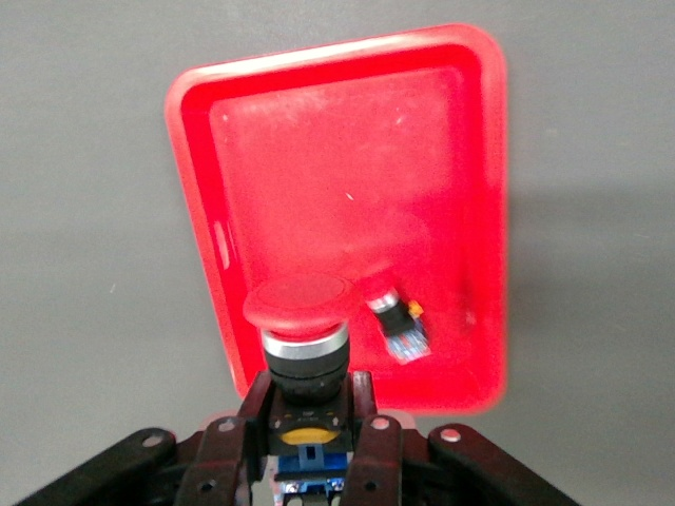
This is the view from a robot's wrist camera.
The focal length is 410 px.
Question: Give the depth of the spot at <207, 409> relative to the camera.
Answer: approx. 47.2 centimeters

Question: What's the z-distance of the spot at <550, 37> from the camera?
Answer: approx. 29.7 centimeters

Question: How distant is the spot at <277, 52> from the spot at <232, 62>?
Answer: approx. 4.0 centimeters

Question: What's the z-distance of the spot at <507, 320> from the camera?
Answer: approx. 37.6 centimeters

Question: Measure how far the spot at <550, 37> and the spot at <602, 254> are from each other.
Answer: approx. 17.9 centimeters

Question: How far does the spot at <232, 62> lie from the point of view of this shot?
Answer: approx. 33.9 centimeters

